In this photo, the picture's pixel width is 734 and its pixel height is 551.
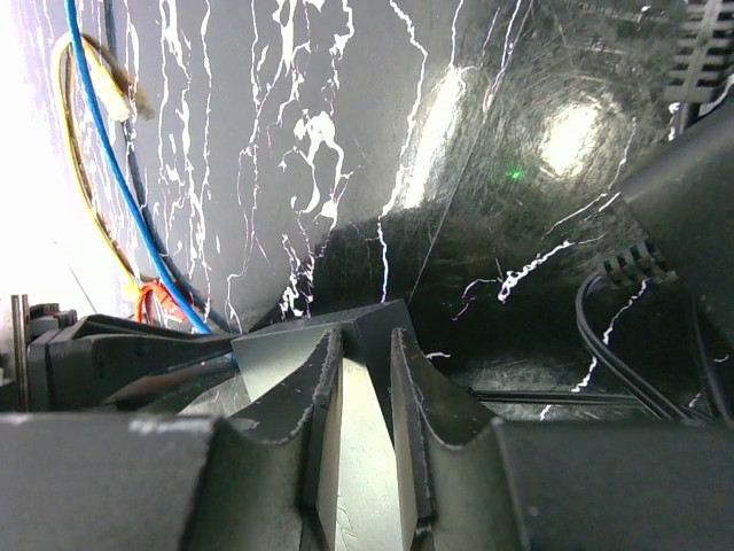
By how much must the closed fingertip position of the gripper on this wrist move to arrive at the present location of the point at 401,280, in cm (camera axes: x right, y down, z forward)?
(1.2, -1.9, 0.9)

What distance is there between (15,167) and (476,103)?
2.335ft

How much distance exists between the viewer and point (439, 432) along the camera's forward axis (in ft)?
0.229

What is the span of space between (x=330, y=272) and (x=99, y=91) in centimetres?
24.3

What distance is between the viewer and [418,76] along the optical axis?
132mm

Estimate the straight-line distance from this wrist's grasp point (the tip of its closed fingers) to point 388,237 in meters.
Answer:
0.036

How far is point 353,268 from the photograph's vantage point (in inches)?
6.92

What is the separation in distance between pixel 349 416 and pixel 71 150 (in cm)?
43.7

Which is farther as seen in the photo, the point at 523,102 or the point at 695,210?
the point at 523,102

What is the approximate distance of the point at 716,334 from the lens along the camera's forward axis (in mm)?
94

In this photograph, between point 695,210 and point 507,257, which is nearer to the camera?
point 695,210

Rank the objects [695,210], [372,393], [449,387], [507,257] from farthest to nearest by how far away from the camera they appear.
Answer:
1. [372,393]
2. [507,257]
3. [449,387]
4. [695,210]

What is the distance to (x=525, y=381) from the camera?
0.132 m

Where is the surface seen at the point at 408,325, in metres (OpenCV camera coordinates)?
(0.013, 0.015, 0.153)

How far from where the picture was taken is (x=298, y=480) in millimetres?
76

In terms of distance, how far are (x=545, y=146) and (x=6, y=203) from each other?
0.763 meters

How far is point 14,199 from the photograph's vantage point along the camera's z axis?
62.8 cm

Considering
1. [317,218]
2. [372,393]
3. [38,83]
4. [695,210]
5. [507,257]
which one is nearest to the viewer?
[695,210]

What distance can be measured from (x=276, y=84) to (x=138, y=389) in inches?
5.48

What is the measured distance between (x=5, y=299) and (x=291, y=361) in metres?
0.095

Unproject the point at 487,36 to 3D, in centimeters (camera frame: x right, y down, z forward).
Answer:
(3.0, -6.2, 11.4)

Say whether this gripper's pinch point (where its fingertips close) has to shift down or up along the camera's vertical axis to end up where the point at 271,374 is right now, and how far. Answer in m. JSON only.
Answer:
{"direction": "down", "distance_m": 0.022}

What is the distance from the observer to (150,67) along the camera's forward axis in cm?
26.3

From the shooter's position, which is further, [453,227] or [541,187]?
[453,227]

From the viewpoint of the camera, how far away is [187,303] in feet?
1.012

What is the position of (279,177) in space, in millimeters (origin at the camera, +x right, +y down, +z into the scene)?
(-40, -45, 196)

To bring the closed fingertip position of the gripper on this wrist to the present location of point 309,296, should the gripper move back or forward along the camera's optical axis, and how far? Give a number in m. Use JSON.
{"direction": "forward", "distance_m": 0.055}
